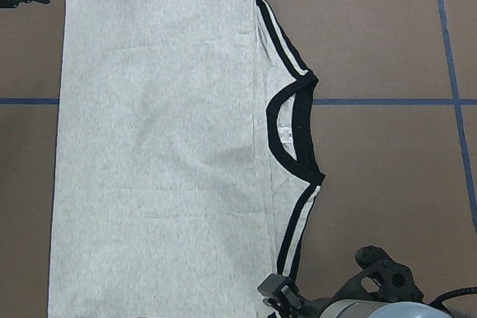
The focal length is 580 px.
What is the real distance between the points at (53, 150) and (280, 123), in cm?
34.6
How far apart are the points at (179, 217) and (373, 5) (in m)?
0.490
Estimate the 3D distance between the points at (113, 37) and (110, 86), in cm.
8.8
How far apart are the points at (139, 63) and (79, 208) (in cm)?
25.3
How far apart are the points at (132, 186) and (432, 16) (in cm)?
57.5
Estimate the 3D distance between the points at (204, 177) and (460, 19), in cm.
51.3
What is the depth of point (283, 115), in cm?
88.7
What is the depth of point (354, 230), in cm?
82.7
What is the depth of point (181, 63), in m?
0.913
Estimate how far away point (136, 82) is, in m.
0.902
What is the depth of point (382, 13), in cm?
96.6
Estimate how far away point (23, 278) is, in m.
0.797
